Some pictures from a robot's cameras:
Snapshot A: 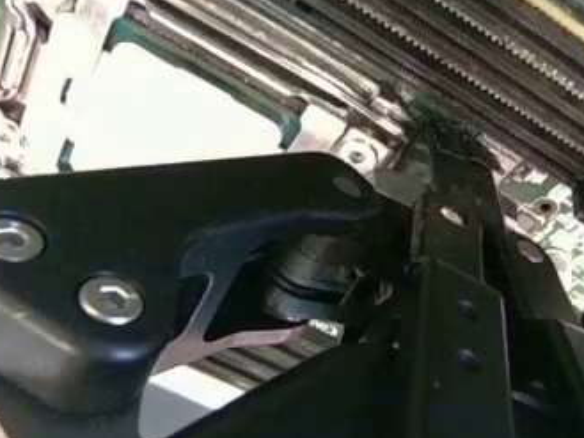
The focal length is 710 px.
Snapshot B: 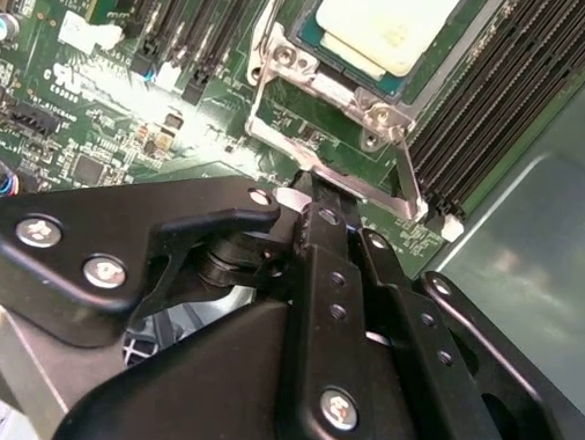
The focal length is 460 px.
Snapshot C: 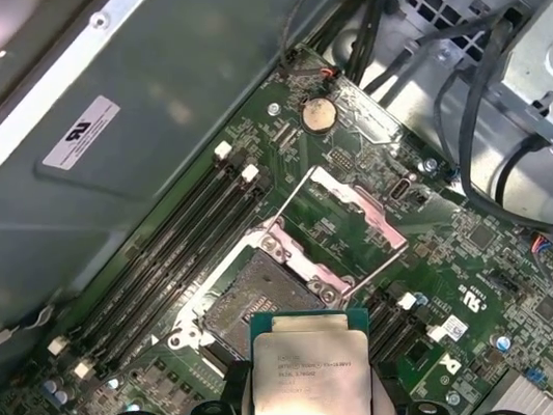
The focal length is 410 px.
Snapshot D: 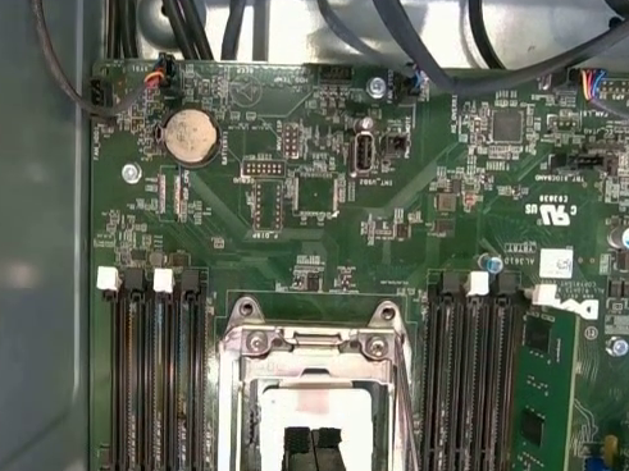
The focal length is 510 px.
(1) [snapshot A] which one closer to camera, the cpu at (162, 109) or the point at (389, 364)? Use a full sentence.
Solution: Of the cpu at (162, 109) and the point at (389, 364), the camera is closer to the point at (389, 364).
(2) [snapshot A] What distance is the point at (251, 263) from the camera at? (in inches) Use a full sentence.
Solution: From where the picture was taken, the point at (251, 263) is about 4.3in away.
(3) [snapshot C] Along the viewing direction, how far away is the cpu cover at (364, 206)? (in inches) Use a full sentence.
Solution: The camera's distance to the cpu cover at (364, 206) comes out to 9.7in.
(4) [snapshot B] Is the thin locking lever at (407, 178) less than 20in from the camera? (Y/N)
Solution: Y.
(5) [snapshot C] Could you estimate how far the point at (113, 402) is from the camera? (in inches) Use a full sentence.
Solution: The point at (113, 402) sits 9.7in from the camera.
